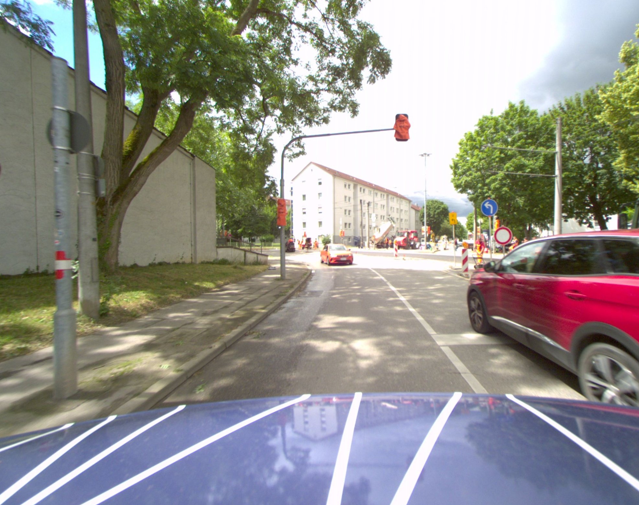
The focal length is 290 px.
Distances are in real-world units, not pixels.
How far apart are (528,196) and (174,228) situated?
2699 centimetres

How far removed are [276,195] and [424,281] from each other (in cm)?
744

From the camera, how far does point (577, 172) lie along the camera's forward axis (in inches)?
909

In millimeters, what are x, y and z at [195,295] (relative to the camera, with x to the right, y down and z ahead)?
(-3344, 1199, 8782)

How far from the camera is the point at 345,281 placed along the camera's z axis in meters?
12.6

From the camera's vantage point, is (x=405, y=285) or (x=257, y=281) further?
(x=257, y=281)

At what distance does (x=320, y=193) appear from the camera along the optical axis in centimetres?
5832

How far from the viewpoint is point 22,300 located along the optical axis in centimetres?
656

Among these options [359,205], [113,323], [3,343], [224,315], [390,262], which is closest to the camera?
[3,343]

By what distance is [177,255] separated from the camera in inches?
512

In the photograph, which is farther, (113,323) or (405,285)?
(405,285)

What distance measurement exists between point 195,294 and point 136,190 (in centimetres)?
314

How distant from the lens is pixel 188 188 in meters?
13.4

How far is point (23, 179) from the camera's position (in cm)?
891

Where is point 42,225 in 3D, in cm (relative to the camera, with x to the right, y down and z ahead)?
(-754, -76, 928)

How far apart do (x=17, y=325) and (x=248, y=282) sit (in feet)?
23.0

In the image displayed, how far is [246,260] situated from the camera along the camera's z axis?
648 inches

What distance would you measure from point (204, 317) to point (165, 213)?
7.31 m

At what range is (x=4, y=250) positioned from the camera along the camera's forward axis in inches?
341

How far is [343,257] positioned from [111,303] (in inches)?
575

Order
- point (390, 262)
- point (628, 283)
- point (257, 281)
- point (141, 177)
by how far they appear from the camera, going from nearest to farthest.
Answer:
point (628, 283)
point (141, 177)
point (257, 281)
point (390, 262)

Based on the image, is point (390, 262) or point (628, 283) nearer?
point (628, 283)

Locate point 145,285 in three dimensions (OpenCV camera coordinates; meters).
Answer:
(-4.49, 0.86, 8.52)
